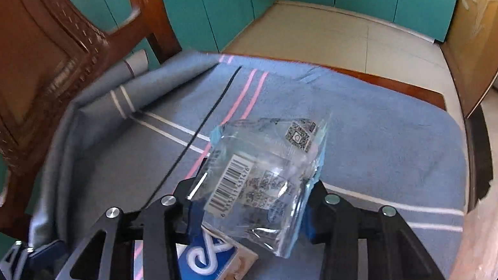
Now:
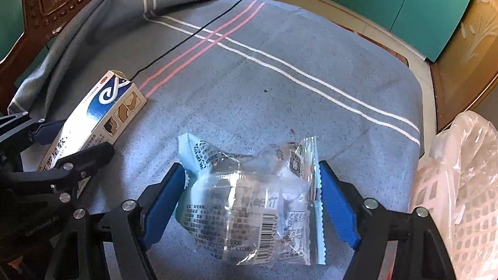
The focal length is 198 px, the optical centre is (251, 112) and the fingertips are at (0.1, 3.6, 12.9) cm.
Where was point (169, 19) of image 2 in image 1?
[154, 118]
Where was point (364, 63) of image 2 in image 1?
[406, 146]
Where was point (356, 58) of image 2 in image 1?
[396, 142]
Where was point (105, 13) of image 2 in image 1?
[81, 131]
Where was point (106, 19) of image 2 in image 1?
[84, 139]
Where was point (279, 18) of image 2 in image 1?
[290, 98]
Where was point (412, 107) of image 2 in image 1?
[459, 185]
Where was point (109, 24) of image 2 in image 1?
[90, 142]
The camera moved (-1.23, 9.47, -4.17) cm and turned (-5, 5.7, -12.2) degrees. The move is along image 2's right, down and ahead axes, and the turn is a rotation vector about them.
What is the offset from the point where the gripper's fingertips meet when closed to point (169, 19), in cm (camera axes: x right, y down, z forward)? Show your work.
In image 1: (154, 118)
Lens distortion: too large to triangulate
Estimated depth: about 23.6 cm
Right of the camera: about -11.4 cm
Down from the camera: about -13.0 cm
From the fingertips = (right, down, depth) - fingertips = (-11.4, -13.0, 23.6) - (0.1, 3.6, 12.9) = (-11.5, -16.6, 10.7) cm
Would the fingertips close on that exact spot? no
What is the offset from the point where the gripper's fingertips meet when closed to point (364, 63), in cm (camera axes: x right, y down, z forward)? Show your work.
In image 1: (406, 146)
Lens distortion: too large to triangulate
Estimated depth: about 18.6 cm
Right of the camera: about 12.5 cm
Down from the camera: about -5.5 cm
From the fingertips = (right, down, depth) - fingertips = (12.5, -5.5, 18.6) - (0.1, 3.6, 12.9) = (12.4, -9.1, 5.7) cm
Would the fingertips close on that exact spot? no
